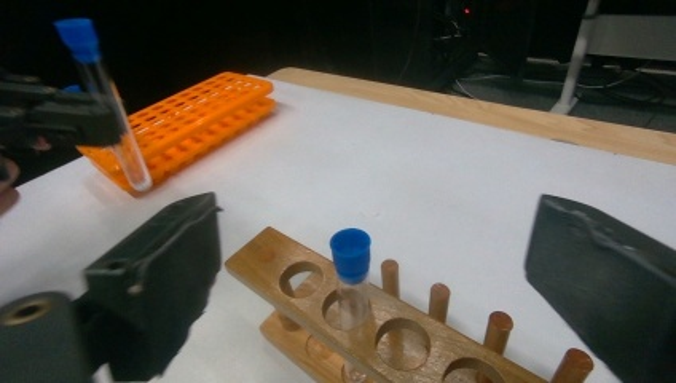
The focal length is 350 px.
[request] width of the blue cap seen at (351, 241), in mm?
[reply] 14
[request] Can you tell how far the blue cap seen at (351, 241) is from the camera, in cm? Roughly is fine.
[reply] 14
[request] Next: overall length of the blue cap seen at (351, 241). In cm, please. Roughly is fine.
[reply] 2
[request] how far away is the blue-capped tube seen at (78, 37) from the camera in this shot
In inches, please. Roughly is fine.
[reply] 7
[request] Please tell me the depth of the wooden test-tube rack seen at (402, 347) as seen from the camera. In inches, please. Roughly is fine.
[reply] 6
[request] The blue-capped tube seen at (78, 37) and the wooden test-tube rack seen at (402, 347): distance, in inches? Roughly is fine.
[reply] 9
